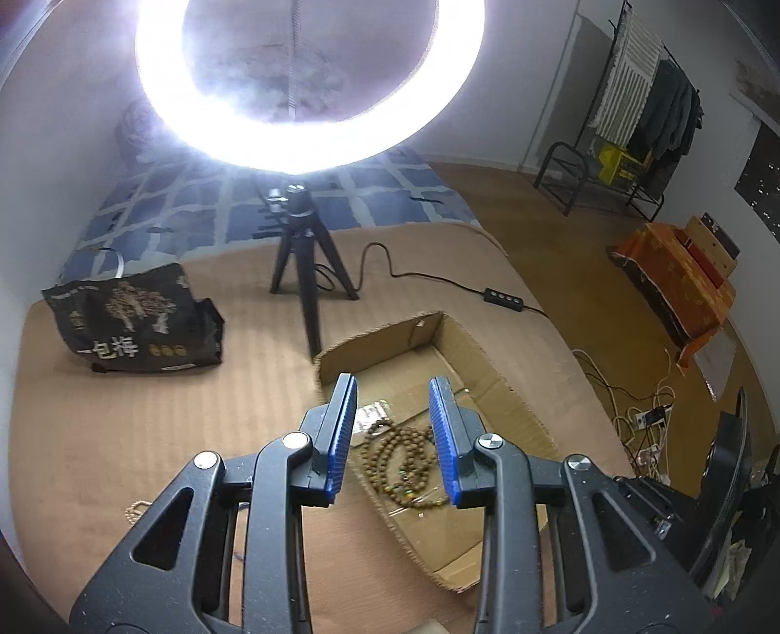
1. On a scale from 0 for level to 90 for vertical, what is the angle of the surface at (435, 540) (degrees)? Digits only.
2
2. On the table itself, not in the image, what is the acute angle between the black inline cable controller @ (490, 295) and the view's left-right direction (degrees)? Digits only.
14
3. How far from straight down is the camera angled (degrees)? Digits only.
40
